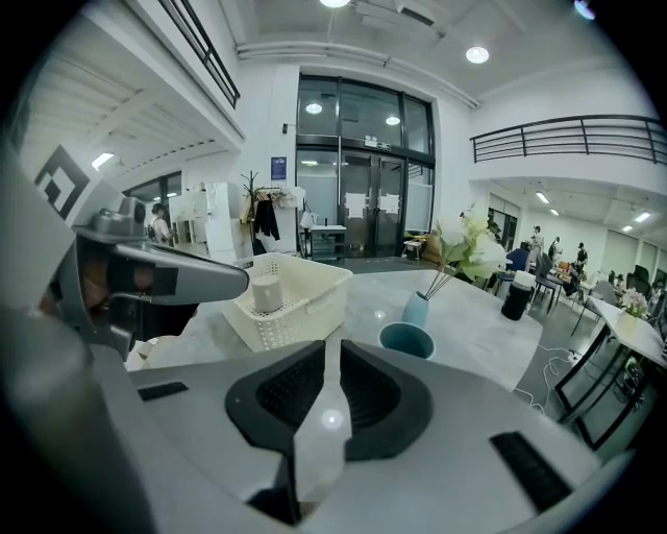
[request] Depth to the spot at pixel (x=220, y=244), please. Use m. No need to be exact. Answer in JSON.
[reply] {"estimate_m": 2.36}
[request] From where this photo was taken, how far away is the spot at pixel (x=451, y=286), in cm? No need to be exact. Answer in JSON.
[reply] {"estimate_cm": 62}
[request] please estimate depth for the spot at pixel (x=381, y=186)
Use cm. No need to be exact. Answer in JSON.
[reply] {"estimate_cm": 330}
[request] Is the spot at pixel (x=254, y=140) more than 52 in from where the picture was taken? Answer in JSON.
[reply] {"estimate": true}
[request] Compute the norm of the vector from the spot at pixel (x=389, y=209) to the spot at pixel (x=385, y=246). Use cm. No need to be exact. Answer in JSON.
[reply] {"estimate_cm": 90}
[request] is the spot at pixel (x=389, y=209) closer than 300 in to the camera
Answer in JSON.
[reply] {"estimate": true}
